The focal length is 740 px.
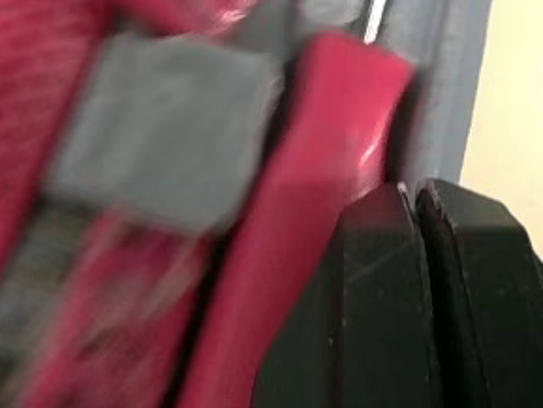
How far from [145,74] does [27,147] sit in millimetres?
21

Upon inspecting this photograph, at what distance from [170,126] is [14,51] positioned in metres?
0.02

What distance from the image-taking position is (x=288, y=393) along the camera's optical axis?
0.210 feet

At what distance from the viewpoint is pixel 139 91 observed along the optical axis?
117 mm

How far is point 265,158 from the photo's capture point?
11.6cm

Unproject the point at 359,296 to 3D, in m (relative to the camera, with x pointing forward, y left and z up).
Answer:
(0.067, -0.008, -0.008)

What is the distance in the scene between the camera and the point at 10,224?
0.10m

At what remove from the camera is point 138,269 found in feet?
0.35

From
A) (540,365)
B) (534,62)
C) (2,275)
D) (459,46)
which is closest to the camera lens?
(540,365)

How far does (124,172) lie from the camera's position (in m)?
0.11

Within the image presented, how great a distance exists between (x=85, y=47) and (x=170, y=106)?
0.050ft

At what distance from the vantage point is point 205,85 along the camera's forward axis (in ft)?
0.39

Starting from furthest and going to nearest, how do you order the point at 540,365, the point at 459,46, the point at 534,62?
the point at 534,62 > the point at 459,46 > the point at 540,365

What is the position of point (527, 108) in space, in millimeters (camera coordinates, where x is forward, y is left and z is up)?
(149, -53, 20)

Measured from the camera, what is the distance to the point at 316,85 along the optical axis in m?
0.12

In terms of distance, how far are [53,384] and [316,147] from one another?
0.161 ft

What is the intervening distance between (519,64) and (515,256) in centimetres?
9.4

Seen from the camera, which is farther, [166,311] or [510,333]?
[166,311]

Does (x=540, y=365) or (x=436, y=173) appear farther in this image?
(x=436, y=173)

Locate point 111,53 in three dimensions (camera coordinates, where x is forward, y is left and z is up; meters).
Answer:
(0.119, 0.025, 0.024)

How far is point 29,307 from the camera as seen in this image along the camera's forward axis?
107mm

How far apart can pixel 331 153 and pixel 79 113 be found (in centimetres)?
3.8

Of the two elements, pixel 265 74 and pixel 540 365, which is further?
pixel 265 74
